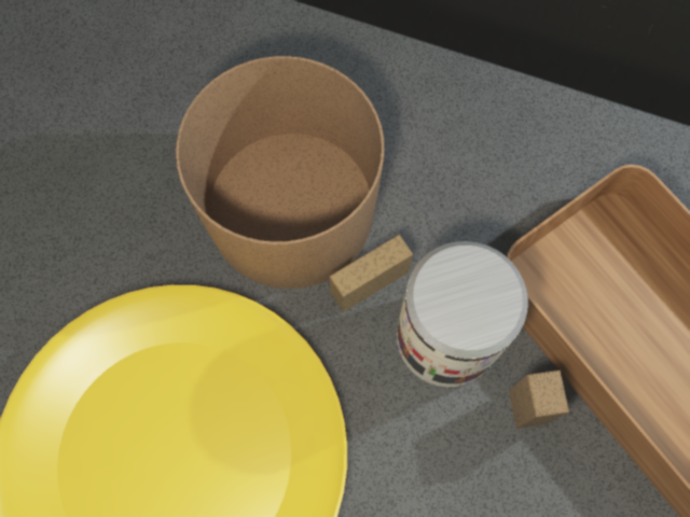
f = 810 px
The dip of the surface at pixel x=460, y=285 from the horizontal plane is 0 degrees.
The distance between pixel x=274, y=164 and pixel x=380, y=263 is 0.127 m.
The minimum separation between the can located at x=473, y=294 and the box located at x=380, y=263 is 0.019 m.
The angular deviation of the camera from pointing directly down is 19 degrees.
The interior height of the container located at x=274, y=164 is 0.102 m.
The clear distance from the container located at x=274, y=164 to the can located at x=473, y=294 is 0.049 m.
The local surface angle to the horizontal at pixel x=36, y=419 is 21 degrees.
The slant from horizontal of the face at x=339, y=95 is 89 degrees.
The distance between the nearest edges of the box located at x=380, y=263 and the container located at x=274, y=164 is 0.008 m.
